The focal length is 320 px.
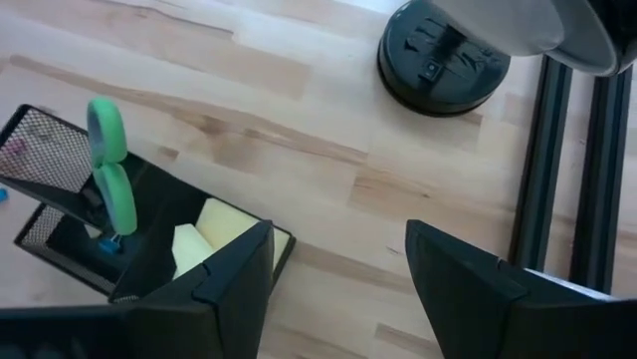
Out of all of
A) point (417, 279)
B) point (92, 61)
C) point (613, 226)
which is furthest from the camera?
point (92, 61)

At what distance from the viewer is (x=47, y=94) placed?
13.30 inches

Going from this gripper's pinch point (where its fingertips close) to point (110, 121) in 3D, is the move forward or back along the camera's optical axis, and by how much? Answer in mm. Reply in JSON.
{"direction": "forward", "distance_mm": 52}

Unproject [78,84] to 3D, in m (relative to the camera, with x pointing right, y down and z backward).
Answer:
(-0.252, -0.099, -0.340)

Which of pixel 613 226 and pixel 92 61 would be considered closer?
pixel 613 226

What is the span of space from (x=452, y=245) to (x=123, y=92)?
1.192 ft

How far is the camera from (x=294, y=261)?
29.2cm

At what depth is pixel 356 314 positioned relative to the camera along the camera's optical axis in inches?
11.02

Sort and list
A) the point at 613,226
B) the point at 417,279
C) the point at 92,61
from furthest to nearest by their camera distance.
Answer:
the point at 92,61 → the point at 613,226 → the point at 417,279

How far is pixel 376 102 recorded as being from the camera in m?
0.332

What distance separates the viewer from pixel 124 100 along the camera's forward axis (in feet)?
1.100

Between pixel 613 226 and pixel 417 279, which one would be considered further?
pixel 613 226

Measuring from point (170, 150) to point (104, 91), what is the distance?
0.337 feet

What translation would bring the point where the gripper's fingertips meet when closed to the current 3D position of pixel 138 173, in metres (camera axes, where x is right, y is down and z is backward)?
(-0.126, -0.022, -0.101)

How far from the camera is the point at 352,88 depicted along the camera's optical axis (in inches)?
13.25

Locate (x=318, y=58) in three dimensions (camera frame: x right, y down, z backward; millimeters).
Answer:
(2, -127, -346)

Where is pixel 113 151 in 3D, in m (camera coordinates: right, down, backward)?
(-0.104, -0.014, -0.166)

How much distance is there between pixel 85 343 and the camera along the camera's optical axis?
34mm

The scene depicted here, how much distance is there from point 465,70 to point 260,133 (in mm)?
206

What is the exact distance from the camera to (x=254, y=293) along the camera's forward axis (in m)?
0.079

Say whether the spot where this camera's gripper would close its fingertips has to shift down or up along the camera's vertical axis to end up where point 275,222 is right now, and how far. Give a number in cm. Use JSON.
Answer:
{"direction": "down", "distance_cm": 2.3}

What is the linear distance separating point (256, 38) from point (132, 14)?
146 millimetres

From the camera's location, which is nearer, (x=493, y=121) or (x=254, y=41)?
(x=493, y=121)

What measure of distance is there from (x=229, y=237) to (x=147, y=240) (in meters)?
0.062

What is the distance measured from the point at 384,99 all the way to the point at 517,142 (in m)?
0.137

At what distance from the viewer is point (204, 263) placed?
73mm

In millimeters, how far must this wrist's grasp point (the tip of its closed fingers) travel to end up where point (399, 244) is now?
202
